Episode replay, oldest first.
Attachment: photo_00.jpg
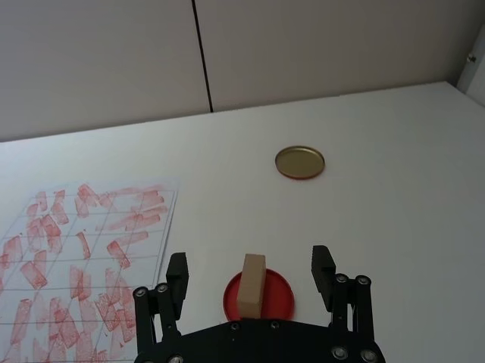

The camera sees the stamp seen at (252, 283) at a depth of 10 in.
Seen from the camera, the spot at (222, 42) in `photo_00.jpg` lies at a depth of 18 in.
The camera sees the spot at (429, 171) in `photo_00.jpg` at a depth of 15 in.
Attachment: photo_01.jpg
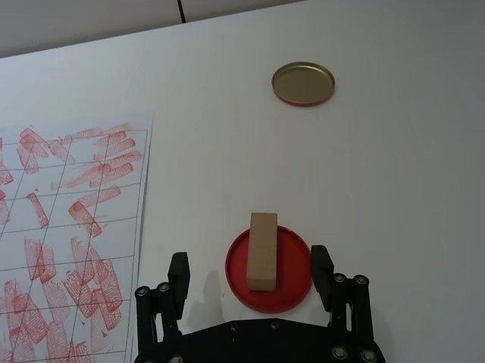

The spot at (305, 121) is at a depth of 12 in.
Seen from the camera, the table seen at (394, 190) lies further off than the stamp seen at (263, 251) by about 2 in.
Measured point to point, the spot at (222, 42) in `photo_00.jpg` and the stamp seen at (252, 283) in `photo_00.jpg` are 14 in apart.
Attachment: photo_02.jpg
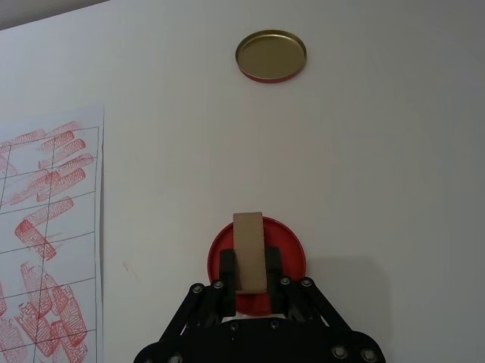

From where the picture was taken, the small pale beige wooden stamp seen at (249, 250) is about 6 in away.
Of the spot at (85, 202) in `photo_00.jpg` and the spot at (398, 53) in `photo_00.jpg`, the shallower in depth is the spot at (85, 202) in `photo_00.jpg`.
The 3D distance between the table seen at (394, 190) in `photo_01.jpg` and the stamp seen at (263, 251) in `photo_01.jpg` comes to 5 in.
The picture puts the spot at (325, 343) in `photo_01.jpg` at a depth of 4 in.
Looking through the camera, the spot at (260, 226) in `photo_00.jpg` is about 13 in away.
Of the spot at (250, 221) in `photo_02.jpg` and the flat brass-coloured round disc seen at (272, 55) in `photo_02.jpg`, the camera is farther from the flat brass-coloured round disc seen at (272, 55) in `photo_02.jpg`.
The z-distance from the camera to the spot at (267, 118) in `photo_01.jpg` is 12 in.
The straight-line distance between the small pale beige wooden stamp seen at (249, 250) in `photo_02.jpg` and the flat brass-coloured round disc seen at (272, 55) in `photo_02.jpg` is 8 in.
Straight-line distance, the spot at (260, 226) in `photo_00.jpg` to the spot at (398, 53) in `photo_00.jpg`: 15 in.
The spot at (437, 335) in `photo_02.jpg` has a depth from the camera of 7 in.
